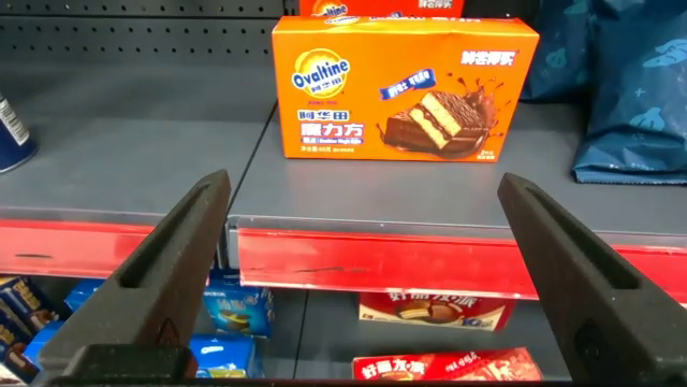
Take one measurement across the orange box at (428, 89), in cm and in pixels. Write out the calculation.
Real size ≈ 18.2 cm
Opposite edges: (277, 86), (520, 91)
Size in the image = √((520 − 277)² + (91 − 86)²) = 243 px
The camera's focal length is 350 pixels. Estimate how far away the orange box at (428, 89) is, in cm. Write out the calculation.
Distance from the camera = focal length × real size / size in the image = 350 × 18.2 / 243 = 26.2 cm
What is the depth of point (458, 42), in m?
0.24
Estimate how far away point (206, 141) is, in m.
0.32
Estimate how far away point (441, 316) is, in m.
0.63
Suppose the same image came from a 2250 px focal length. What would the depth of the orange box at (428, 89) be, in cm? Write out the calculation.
Distance from the camera = focal length × real size / size in the image = 2250 × 18.2 / 243 = 168.5 cm
